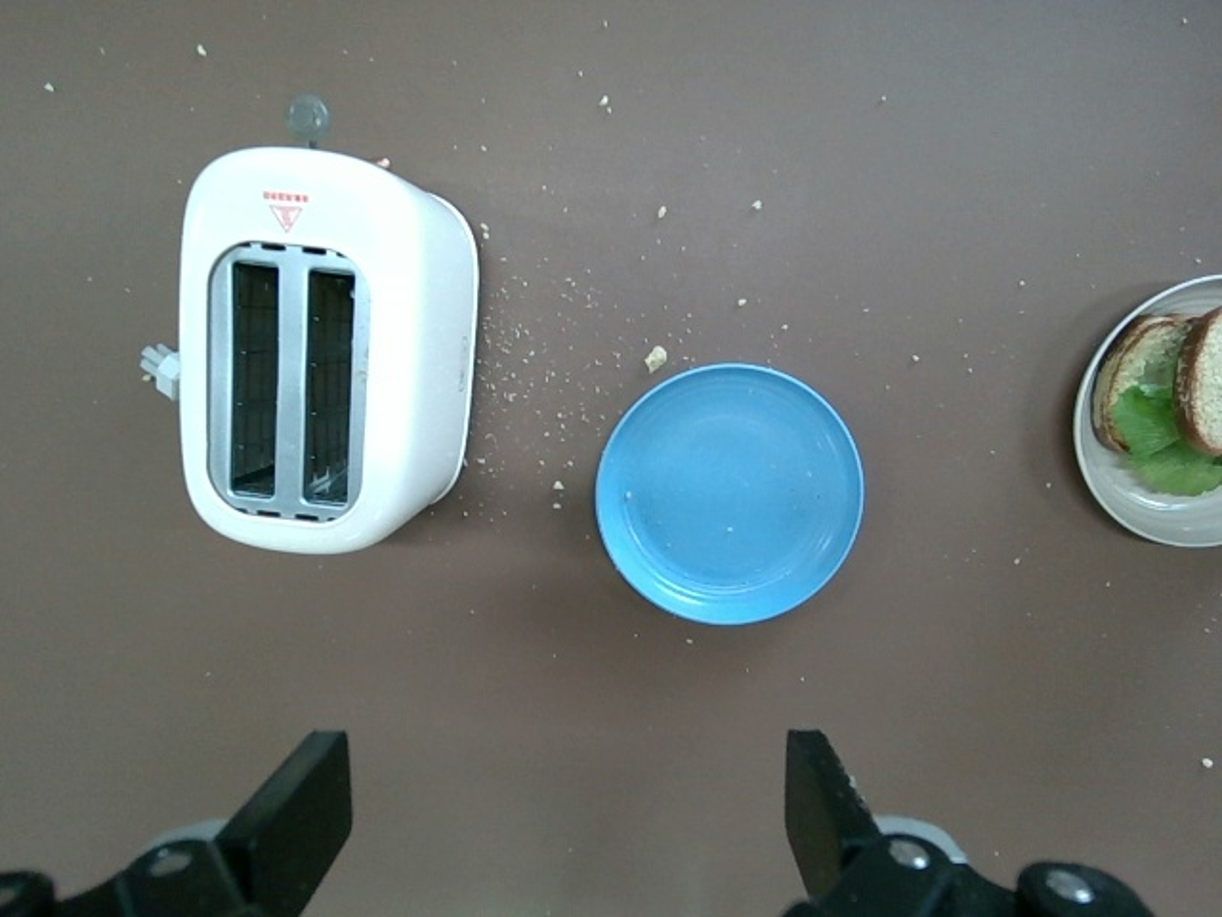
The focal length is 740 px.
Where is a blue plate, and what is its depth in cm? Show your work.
Position in the image: (732, 486)
Opposite edges: (596, 494), (863, 494)
Apparent size = 863 - 596 = 267 px
Actual size: about 19.8 cm
Distance from the camera = focal length * actual size / apparent size = 740 * 19.8 / 267 = 54.9 cm
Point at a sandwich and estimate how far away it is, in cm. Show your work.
Position in the image: (1156, 400)
Opposite edges: (1156, 316), (1156, 490)
Apparent size = 490 - 316 = 174 px
Actual size: about 12.9 cm
Distance from the camera = focal length * actual size / apparent size = 740 * 12.9 / 174 = 54.9 cm
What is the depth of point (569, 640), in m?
0.596
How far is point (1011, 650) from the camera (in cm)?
58.9
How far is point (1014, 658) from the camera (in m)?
0.590
